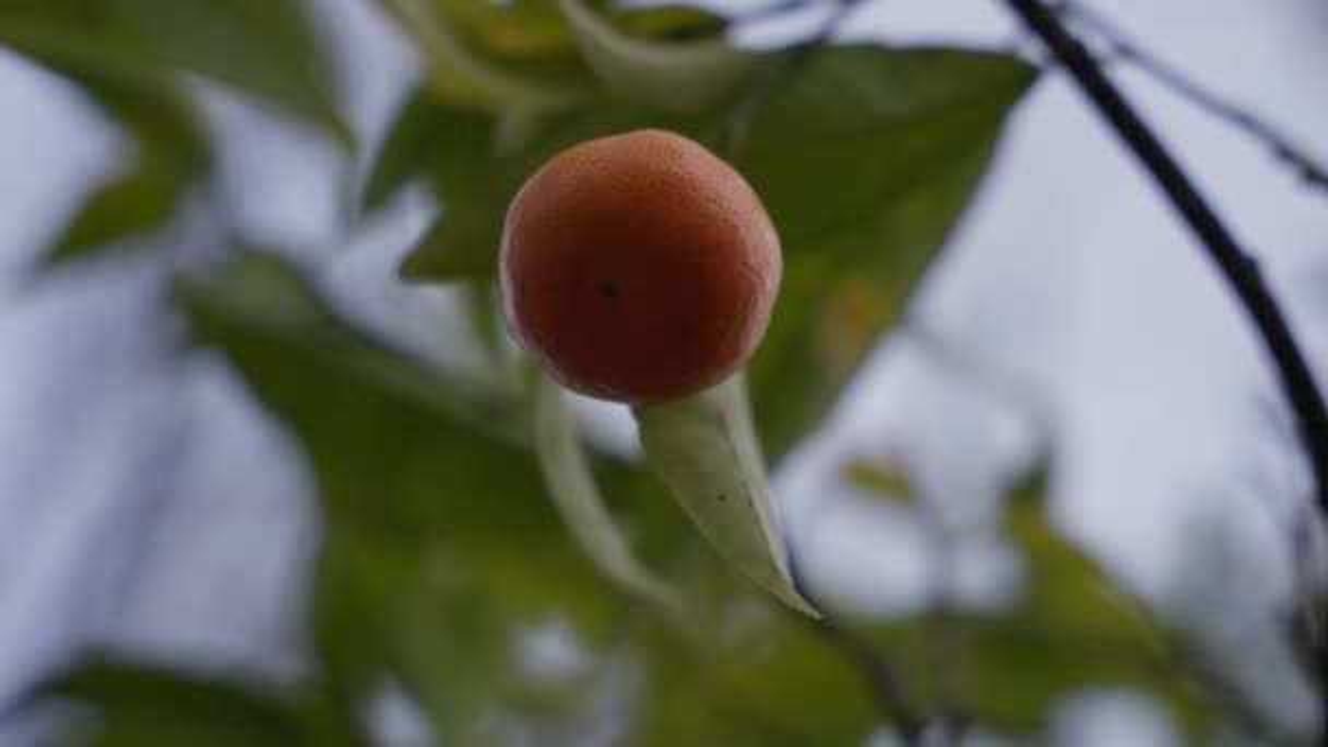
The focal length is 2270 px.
the ripe orange fruit seen at (638,267) to the green leaf seen at (859,204) straight line:
9.2 centimetres
real distance the surface at (772,138) to the surface at (424,114):
8.9 centimetres
camera-to-surface at (772,138) distance:
39.6 centimetres
greater camera distance (the green leaf seen at (859,204), the ripe orange fruit):
the green leaf
